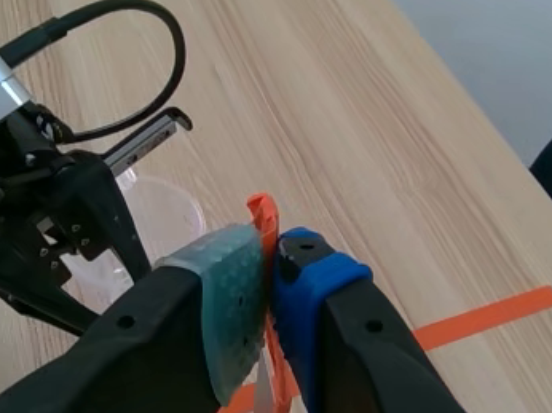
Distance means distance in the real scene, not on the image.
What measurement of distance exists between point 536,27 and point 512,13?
0.155 feet

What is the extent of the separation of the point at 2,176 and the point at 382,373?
226 millimetres

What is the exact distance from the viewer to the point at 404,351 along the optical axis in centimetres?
8.3

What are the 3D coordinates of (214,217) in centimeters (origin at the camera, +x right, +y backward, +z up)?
(-5.2, -54.3, -1.0)

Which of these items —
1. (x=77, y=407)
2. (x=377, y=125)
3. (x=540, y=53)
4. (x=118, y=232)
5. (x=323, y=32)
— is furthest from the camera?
(x=540, y=53)

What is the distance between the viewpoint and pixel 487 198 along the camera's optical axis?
583 mm

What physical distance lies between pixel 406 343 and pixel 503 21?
1.101m

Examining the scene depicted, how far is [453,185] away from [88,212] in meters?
0.404

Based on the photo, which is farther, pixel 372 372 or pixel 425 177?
pixel 425 177

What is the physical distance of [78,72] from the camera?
0.648 m

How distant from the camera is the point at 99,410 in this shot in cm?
7.6

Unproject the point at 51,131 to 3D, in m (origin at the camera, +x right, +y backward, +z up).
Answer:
(-0.101, -0.292, 0.033)

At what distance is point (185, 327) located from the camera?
0.315 feet

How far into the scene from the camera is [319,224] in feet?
1.798

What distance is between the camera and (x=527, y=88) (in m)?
1.115

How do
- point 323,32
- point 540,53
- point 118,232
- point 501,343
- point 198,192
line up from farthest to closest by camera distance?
point 540,53
point 323,32
point 198,192
point 501,343
point 118,232

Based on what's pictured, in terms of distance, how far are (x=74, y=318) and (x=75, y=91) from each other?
1.306ft

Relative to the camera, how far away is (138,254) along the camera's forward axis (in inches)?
11.29

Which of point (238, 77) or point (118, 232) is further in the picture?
point (238, 77)

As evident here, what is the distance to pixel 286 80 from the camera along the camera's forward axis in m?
0.669

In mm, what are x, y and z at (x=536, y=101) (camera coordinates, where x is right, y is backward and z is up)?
(479, -1121, 194)

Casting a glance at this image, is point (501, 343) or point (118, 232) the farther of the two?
point (501, 343)

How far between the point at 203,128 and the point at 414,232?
224 mm
